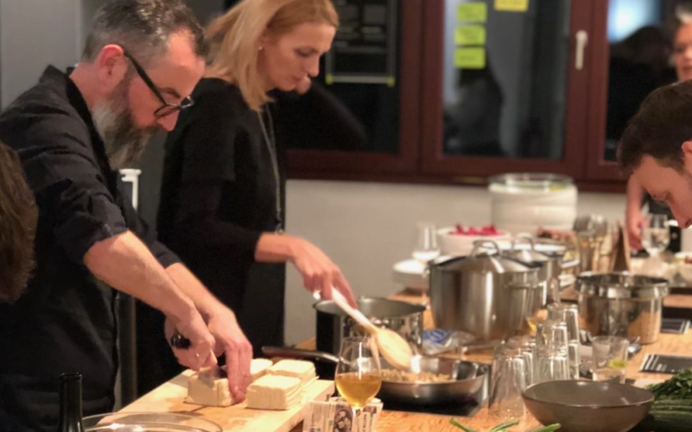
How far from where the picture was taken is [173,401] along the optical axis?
2057mm

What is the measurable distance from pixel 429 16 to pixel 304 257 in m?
2.64

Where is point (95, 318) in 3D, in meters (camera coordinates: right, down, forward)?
(-0.49, 0.20, 2.10)

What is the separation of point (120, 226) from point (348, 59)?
11.3 ft

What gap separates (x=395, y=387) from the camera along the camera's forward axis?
2123 millimetres

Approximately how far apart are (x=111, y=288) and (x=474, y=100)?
3293 millimetres

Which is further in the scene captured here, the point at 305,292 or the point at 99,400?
the point at 305,292

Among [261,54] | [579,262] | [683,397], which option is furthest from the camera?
[579,262]

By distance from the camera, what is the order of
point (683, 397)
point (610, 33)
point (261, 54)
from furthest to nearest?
point (610, 33) > point (261, 54) > point (683, 397)

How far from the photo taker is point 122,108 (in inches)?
83.1

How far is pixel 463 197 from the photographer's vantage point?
517cm

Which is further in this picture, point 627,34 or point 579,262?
point 627,34

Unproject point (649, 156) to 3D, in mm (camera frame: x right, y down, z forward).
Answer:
(543, -107, 1921)

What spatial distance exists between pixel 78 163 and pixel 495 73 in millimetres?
3499

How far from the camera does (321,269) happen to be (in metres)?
2.62

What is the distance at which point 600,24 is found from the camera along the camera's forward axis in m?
4.90

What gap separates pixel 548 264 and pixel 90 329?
1.39m

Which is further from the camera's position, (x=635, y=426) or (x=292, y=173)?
(x=292, y=173)

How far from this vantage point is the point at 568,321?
7.78 feet

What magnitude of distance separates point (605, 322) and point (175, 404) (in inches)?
47.1

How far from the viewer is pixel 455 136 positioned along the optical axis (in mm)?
5211

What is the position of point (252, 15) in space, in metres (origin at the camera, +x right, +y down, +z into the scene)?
(-0.25, -0.54, 2.86)

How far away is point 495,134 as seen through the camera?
5199 millimetres
